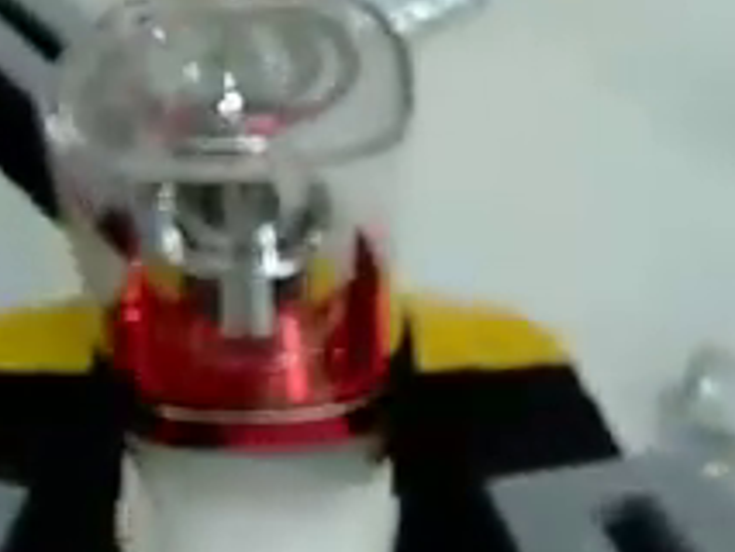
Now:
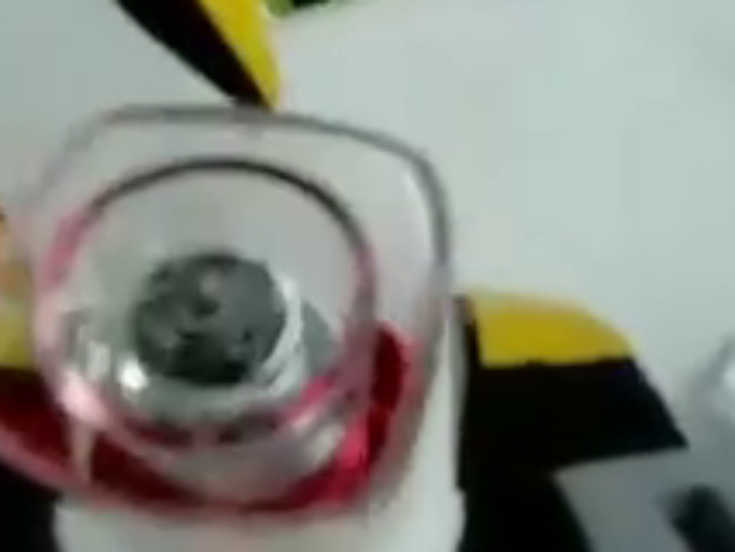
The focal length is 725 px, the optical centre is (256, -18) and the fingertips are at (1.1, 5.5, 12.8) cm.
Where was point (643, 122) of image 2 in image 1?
[595, 168]
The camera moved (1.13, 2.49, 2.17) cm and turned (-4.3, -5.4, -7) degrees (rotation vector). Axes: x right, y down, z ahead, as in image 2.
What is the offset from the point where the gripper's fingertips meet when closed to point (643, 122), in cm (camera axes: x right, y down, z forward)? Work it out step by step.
In image 1: (595, 168)
Lens distortion: too large to triangulate
Estimated depth ≈ 25.4 cm
Right of the camera ≈ 15.3 cm
Down from the camera ≈ 5.6 cm
From the fingertips = (right, down, depth) - fingertips = (15.3, 5.6, 25.4) - (1.1, 5.5, 12.8) = (14.2, 0.1, 12.6) cm
Would the fingertips close on that exact spot? no
